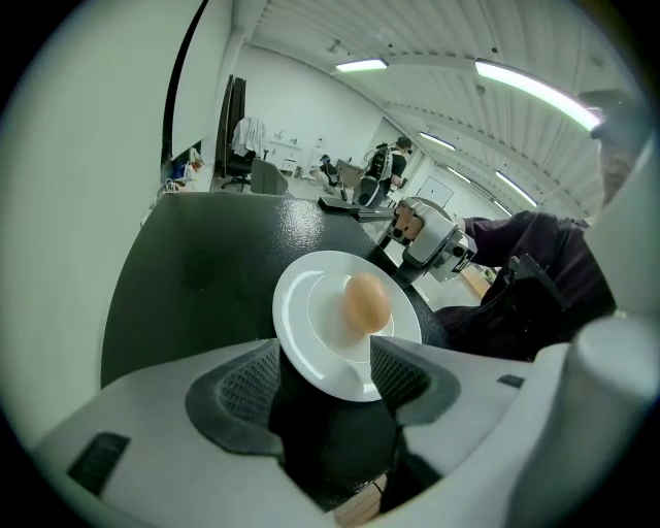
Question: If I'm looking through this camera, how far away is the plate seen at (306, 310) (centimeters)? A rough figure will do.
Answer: About 14 cm.

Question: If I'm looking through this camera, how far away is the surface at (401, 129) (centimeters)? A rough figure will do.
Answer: About 410 cm.

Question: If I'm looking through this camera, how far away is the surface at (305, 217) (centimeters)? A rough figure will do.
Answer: About 27 cm.

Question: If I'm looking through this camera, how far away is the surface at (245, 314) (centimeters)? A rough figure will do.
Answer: About 12 cm.

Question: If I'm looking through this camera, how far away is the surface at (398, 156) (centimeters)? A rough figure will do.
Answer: About 166 cm.

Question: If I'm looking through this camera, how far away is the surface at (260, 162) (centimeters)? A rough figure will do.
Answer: About 124 cm.

